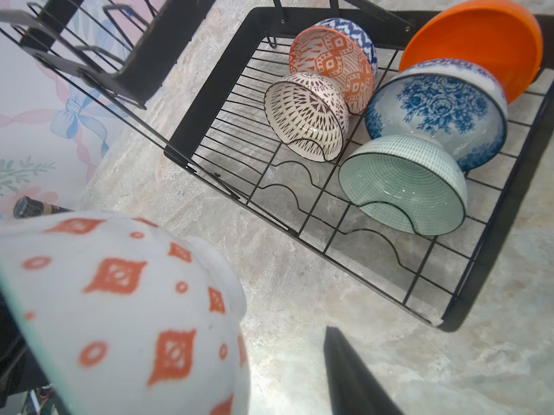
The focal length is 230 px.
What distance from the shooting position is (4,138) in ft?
1.504

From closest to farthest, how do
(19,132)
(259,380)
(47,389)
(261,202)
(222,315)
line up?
(222,315)
(259,380)
(261,202)
(47,389)
(19,132)

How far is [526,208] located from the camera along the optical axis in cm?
24.2

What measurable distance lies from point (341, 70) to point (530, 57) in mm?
185

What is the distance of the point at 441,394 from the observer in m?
0.223

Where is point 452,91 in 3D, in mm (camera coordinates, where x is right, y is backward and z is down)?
(172, -235, -107)

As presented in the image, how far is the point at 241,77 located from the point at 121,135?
0.330 meters

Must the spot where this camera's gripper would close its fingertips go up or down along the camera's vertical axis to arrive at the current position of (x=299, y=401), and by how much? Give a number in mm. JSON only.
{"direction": "down", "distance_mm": 152}

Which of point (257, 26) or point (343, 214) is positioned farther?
point (257, 26)

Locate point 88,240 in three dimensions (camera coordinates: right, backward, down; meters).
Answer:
(-0.050, -0.060, 0.008)

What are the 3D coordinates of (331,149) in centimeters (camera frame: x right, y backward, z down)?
(7.0, -30.9, -7.1)

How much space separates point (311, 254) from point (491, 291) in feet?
0.589

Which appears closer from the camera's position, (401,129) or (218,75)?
(401,129)

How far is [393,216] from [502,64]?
0.162m

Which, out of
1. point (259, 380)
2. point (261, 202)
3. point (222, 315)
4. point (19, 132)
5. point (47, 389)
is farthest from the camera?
point (19, 132)

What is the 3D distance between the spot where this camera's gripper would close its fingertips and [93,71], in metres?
0.152

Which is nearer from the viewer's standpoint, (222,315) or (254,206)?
(222,315)

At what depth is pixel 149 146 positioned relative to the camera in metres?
0.495

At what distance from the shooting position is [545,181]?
0.244m

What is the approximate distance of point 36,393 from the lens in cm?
39.0

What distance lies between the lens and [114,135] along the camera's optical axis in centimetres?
62.1

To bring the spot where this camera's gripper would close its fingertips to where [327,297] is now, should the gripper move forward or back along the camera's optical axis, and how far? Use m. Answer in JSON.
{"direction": "forward", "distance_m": 0.188}

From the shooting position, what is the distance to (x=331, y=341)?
86 millimetres

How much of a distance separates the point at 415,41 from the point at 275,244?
0.874 feet

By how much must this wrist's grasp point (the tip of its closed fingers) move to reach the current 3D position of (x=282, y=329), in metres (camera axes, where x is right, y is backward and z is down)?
(0.010, -0.196, 0.091)

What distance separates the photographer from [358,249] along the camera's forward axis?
286mm

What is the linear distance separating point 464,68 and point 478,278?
15.2cm
